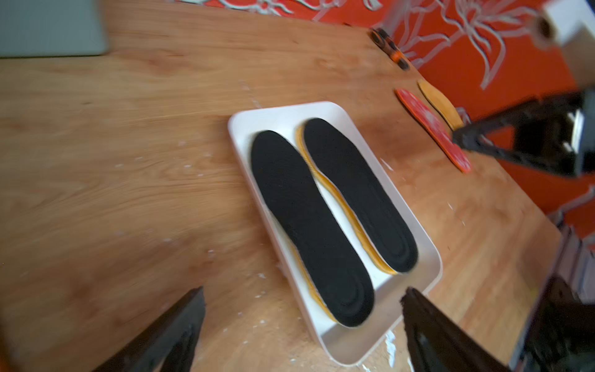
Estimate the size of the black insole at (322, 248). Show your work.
True size ≈ 23.6 cm
Edge pixels: (258, 134), (363, 320)
Apparent size = √((363 − 258)² + (320 − 134)²) = 214 px
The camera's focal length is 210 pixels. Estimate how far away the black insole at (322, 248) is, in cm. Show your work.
Distance from the camera = focal length × true size / apparent size = 210 × 23.6 / 214 = 23.2 cm
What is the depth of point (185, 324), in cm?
8.1
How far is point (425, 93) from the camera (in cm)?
56.5
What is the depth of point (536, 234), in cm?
43.2
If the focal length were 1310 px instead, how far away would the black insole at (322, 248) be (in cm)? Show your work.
Distance from the camera = focal length × true size / apparent size = 1310 × 23.6 / 214 = 144.5 cm
